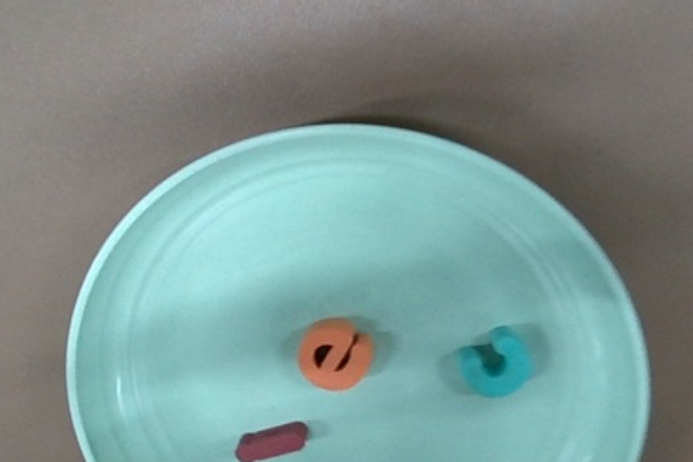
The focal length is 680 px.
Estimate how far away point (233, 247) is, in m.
0.232
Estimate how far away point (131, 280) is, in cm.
23.2
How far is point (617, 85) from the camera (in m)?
0.213
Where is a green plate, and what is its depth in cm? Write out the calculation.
Location: (398, 231)
Endpoints: (68, 379), (646, 379)
Size in the image = 646 − 68 = 578 px
Real size ≈ 19.4 cm
Distance = focal length × real size ÷ size in the image = 680 × 19.4 ÷ 578 = 22.8 cm
